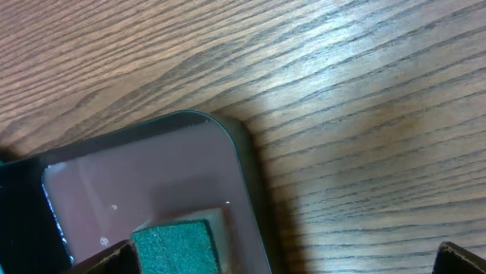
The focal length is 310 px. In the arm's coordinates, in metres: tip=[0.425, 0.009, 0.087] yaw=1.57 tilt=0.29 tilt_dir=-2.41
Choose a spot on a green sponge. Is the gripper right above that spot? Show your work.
Green sponge: at (175, 246)
Going straight down, the gripper lands at: (316, 171)
Offset right in the picture ≈ -0.078 m
Offset up in the picture ≈ -0.042 m
Picture right, in the arm's axes = (cos(yaw), sin(yaw)) = (cos(1.57), sin(1.57)) = (0.001, 1.000)
Picture up, in the arm's axes = (-sin(yaw), cos(yaw)) = (-1.000, 0.001)
Move = offset right × picture right + offset up × picture up = -0.078 × (0.001, 1.000) + (-0.042) × (-1.000, 0.001) = (0.042, -0.078) m
Target = tip + move = (0.425, 0.009) + (0.042, -0.078) = (0.467, -0.069) m
Length of the move = √(0.042² + (-0.078)²) = 0.089 m
Lined up (within 0.02 m)? 0.089 ≥ 0.02, so no
